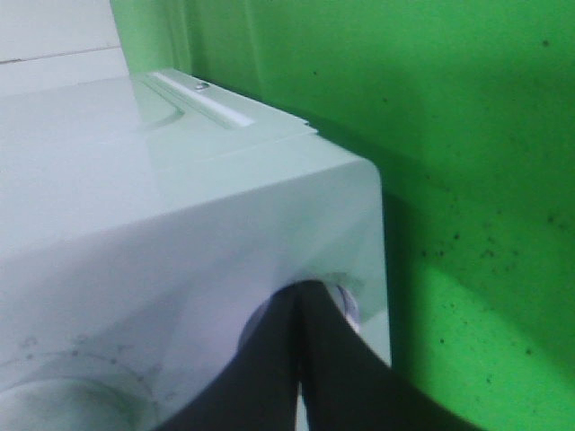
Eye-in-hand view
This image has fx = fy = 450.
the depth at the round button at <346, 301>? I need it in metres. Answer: Maybe 0.121 m.
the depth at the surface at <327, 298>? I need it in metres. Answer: Maybe 0.107 m.
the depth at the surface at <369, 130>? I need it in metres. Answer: Maybe 0.143 m.
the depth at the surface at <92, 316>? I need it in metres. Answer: Maybe 0.093 m.
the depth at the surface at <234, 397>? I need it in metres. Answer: Maybe 0.067 m.
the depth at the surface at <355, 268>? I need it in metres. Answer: Maybe 0.121 m.
